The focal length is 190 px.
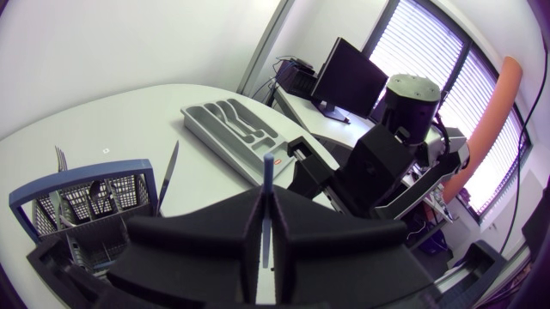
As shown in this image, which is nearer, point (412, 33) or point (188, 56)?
point (188, 56)

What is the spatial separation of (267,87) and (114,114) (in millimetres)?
1261

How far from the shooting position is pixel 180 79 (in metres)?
0.86

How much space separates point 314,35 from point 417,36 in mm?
1313

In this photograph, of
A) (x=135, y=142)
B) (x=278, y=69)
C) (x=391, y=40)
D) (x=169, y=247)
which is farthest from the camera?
(x=391, y=40)

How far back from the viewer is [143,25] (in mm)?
504

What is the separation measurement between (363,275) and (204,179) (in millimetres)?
486

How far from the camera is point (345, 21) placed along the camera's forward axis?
5.756 feet

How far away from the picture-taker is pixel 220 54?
3.297 feet

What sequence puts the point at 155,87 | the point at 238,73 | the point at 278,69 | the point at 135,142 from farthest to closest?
the point at 278,69 > the point at 238,73 > the point at 155,87 > the point at 135,142

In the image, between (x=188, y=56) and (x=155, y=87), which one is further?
(x=188, y=56)

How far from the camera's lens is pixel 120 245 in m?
0.23

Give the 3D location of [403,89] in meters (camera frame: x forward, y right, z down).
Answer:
(0.137, 0.121, -0.045)

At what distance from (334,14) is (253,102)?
1661 millimetres

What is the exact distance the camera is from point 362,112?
1484 mm

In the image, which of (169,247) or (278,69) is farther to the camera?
(278,69)

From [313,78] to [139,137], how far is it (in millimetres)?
1264

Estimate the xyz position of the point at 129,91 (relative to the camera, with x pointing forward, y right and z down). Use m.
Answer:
(0.607, -0.537, -0.190)

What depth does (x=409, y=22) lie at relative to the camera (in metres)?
1.53

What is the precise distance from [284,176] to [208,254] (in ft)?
1.98

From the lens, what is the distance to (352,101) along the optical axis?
4.544 ft

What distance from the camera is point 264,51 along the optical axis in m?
0.92

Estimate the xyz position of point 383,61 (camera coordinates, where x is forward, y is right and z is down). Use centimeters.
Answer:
(183.8, 135.8, -91.7)
